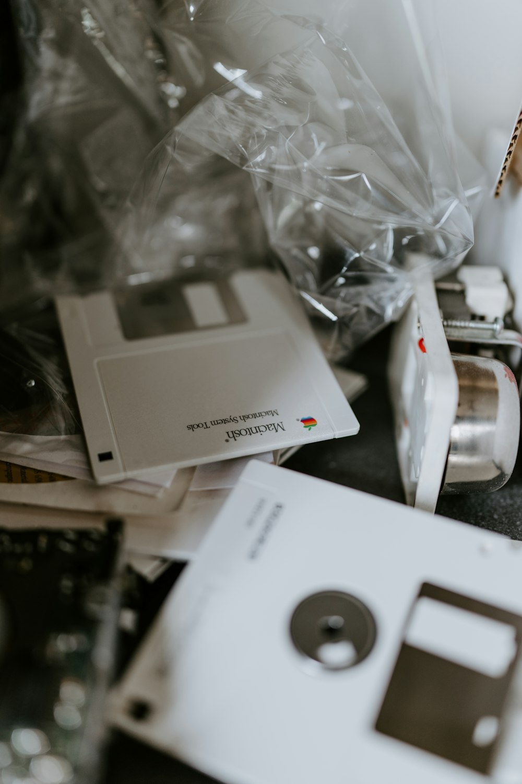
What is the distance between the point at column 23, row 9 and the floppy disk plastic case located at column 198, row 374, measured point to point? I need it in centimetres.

around 14.0 centimetres

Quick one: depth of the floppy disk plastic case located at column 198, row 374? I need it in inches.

around 13.8 inches

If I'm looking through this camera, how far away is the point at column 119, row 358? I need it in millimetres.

around 357 millimetres

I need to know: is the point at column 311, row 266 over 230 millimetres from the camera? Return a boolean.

true

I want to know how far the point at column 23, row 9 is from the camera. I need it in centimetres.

around 35.0 centimetres

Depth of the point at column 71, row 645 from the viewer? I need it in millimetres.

around 262 millimetres

